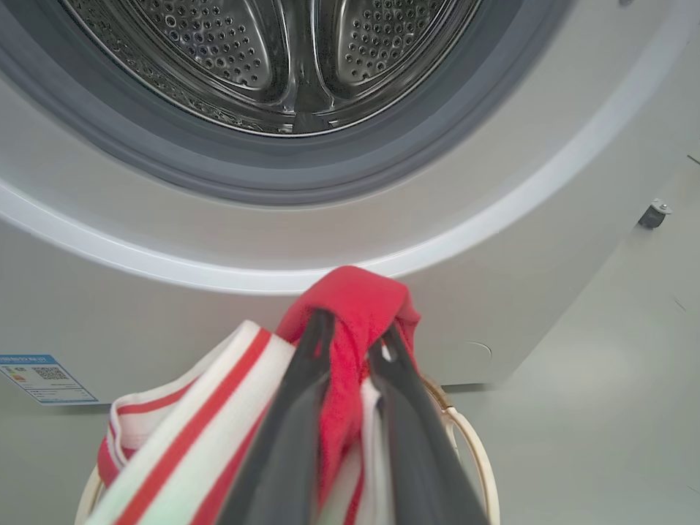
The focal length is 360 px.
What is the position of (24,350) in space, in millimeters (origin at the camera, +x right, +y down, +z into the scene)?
(-303, 82, 324)

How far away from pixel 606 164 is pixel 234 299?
281 millimetres

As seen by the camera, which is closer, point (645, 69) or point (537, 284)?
point (645, 69)

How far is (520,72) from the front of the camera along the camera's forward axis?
0.649 feet

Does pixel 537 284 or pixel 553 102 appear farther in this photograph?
pixel 537 284

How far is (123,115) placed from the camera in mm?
205

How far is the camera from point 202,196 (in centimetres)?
24.2

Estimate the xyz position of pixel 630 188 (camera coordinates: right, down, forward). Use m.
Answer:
(0.192, -0.051, 0.236)

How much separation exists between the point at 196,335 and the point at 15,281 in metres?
0.138

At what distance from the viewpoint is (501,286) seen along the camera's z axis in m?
0.302

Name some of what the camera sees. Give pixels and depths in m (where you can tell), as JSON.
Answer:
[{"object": "small blue label", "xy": [39, 377], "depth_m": 0.356}, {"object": "steel drum", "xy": [284, 50]}]

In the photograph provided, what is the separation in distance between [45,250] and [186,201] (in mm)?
107

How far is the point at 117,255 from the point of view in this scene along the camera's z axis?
0.842ft

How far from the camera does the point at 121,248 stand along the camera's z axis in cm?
25.8

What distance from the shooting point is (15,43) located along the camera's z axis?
0.174 m

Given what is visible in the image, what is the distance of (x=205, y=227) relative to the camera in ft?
0.842

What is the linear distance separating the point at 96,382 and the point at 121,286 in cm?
16.1
